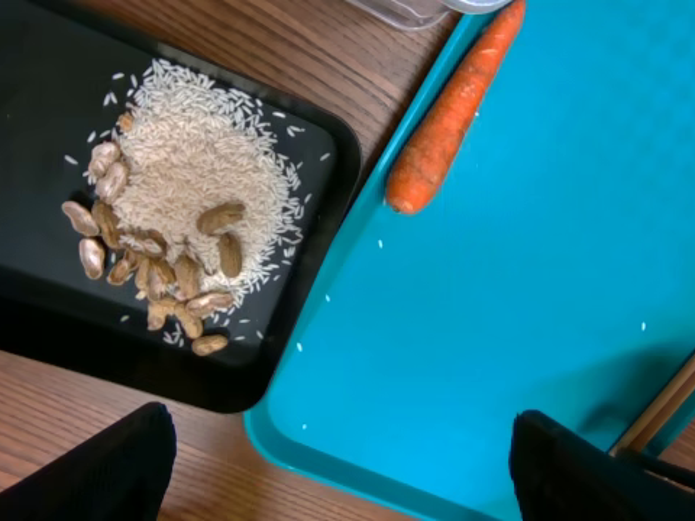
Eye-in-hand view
Length of the straight line joining the teal tray at (x=575, y=217) and the surface at (x=369, y=175)? Reply in plain English.
The vector from the teal tray at (x=575, y=217) to the surface at (x=369, y=175) has a length of 13.8 centimeters.
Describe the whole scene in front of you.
Two trays lie on a wooden surface: a black one holding a pile of white rice and unshelled peanuts, and a bright blue one with a carrot near its edge and a few stray grains of rice. Two dark gripper fingers reach in from the bottom, and parts of a clear plastic item and a brown wooden-looking object show at the edges.
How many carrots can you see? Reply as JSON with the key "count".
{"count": 1}
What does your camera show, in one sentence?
A black tray of rice and peanuts sits beside a blue tray with a carrot on it, all on a wooden surface.
what depth is the surface at (x=469, y=154) at
Reply in plain English.
The depth at the surface at (x=469, y=154) is 28.1 centimeters.
